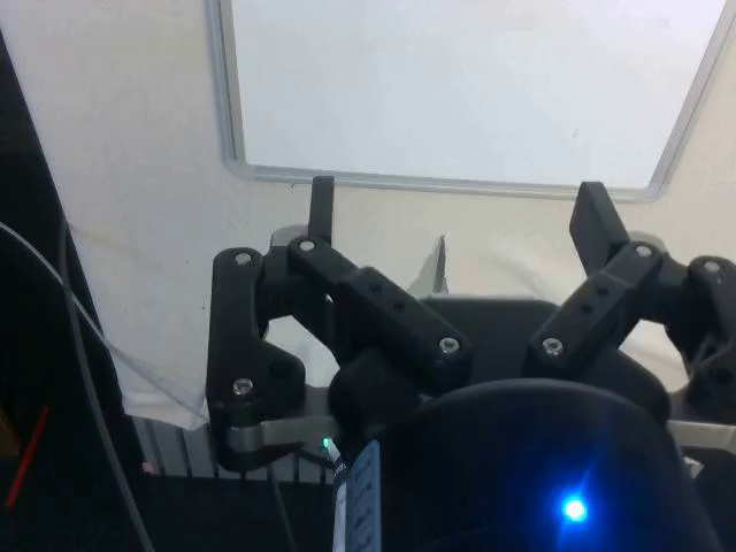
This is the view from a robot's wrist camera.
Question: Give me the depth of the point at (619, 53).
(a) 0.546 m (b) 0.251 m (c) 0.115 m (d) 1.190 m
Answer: (a) 0.546 m

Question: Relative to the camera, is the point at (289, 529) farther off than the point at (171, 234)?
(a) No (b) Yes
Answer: (b) Yes

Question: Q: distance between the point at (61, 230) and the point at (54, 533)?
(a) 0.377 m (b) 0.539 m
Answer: (b) 0.539 m

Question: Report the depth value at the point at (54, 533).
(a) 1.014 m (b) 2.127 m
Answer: (a) 1.014 m

